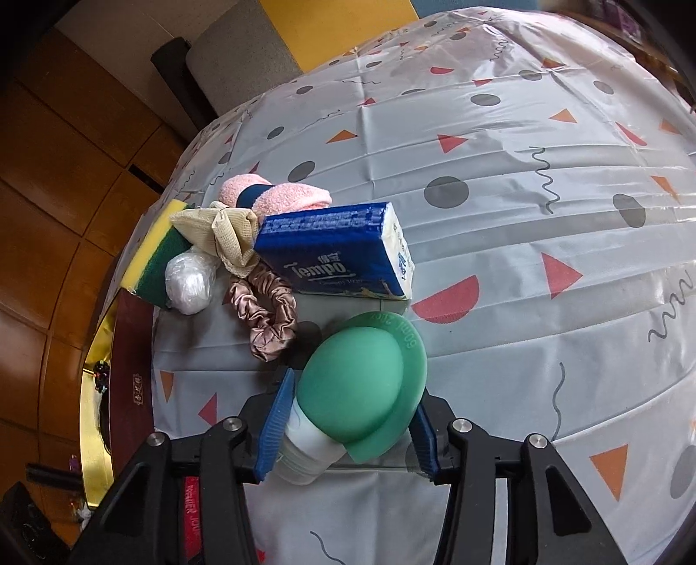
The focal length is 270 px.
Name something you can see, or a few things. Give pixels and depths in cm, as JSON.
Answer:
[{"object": "green silicone bottle", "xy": [361, 391], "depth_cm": 9.5}, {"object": "pink towel roll", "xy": [279, 198], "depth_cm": 16.4}, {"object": "yellow-green sponge", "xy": [152, 257], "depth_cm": 19.5}, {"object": "satin scrunchie", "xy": [266, 313], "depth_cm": 16.4}, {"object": "white plastic ball", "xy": [189, 283], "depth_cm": 18.1}, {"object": "blue Tempo tissue pack", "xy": [335, 257], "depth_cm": 11.6}]

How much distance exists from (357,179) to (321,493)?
8.53 inches

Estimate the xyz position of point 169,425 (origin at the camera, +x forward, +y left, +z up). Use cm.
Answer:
(18.6, 16.0, -11.0)

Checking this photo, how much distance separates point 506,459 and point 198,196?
0.457m

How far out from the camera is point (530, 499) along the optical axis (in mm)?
44

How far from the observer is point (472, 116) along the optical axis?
6.85 inches

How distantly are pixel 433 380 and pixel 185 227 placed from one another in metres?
0.221

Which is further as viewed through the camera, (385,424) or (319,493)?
(319,493)

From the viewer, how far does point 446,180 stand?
0.160m

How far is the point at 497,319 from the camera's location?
0.116 meters

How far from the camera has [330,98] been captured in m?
0.317

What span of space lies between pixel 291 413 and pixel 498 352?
98mm

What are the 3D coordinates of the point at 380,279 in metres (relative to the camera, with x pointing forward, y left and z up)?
(0.123, -0.016, 0.011)

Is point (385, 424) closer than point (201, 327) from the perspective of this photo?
Yes

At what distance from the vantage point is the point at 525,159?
138 mm

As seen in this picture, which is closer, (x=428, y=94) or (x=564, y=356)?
(x=564, y=356)

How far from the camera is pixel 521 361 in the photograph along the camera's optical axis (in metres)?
0.104

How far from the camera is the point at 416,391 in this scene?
0.305 ft
